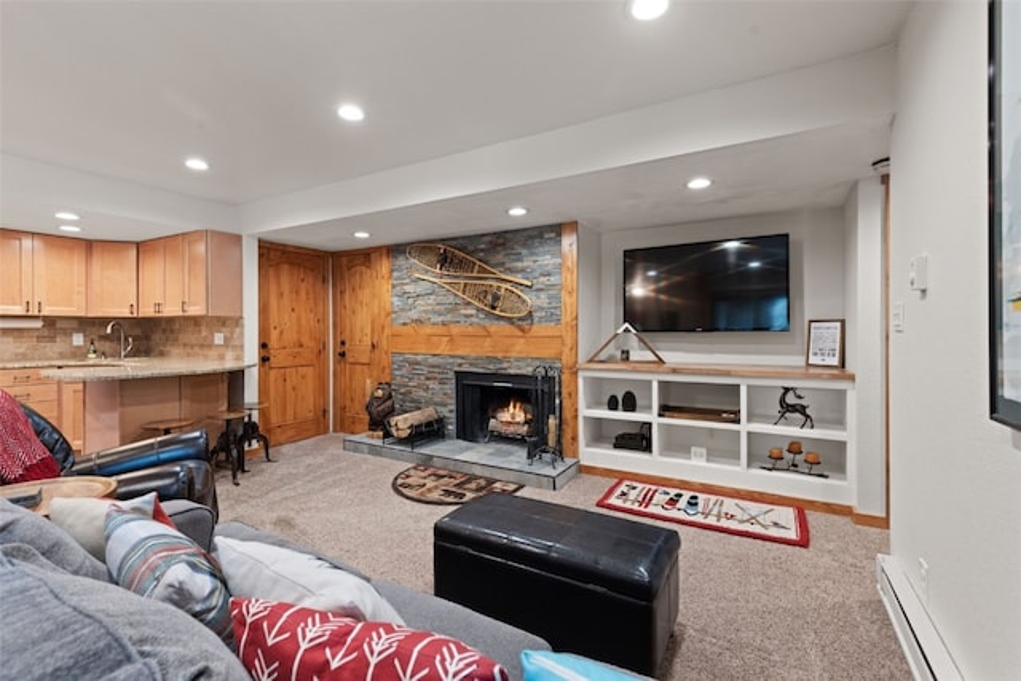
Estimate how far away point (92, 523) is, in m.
1.115
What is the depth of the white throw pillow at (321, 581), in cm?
94.4
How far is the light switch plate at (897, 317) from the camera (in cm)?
209.8
